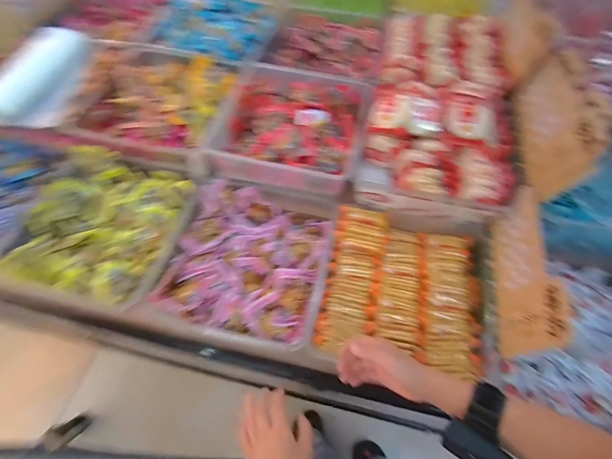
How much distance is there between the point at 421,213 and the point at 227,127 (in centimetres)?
45.6

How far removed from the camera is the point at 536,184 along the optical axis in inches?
20.88

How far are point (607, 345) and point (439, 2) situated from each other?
913 mm

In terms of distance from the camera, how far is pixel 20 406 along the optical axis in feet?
5.108

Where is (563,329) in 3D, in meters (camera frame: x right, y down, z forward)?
(0.330, 0.128, 0.411)

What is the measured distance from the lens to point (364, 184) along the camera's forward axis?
61.2 centimetres

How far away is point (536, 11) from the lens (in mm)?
636

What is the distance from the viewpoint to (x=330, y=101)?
760 mm

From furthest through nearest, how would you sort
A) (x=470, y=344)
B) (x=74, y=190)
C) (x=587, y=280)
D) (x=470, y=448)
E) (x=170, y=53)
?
(x=170, y=53)
(x=74, y=190)
(x=587, y=280)
(x=470, y=344)
(x=470, y=448)

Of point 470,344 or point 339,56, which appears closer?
point 470,344

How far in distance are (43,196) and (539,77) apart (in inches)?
40.33

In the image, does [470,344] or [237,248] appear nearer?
[470,344]

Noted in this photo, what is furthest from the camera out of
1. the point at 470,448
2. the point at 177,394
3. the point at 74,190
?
the point at 177,394

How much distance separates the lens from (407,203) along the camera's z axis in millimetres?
615

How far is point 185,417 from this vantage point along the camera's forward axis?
1.593 meters

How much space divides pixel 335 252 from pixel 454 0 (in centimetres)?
75.5

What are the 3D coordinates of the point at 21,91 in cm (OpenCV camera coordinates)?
(-58.8, -28.8, 68.9)

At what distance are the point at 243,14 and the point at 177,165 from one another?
1.673 ft

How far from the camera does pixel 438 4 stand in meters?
0.880

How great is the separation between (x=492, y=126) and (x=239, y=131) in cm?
52.5

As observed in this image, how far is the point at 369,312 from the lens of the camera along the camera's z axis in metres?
0.598

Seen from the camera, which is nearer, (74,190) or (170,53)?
(74,190)

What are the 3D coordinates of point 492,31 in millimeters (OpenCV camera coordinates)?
(462, -491, 768)
